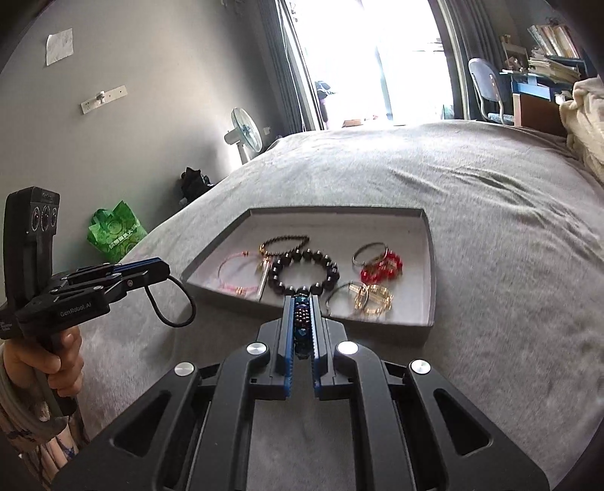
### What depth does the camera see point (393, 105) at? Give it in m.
Estimated at 2.134 m.

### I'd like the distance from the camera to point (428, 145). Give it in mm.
It's about 597 mm away.

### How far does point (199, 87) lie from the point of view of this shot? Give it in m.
Estimated at 1.462 m.

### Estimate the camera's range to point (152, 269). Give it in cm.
16.8 cm, roughly.

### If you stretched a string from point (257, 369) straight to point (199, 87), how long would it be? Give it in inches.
approx 83.3 in

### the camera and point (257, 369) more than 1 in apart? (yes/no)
yes

